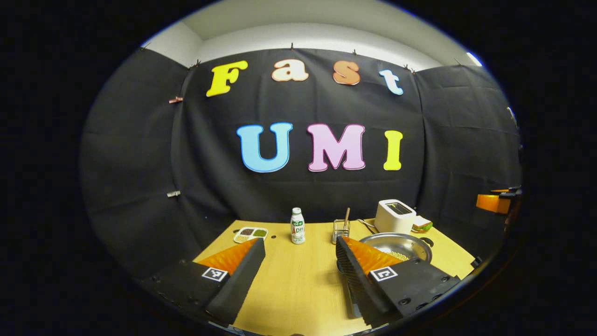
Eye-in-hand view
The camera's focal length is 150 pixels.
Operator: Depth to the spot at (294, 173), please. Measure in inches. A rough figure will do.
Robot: It's roughly 35 inches from the lens.
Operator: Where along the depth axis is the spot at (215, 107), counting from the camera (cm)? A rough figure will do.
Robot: About 82 centimeters from the camera.
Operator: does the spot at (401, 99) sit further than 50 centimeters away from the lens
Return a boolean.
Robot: True
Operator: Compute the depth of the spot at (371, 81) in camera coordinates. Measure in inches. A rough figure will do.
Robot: 31 inches.
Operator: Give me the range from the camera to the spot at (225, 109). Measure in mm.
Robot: The camera is 823 millimeters from the spot at (225, 109).
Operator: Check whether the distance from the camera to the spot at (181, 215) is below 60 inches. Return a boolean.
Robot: True
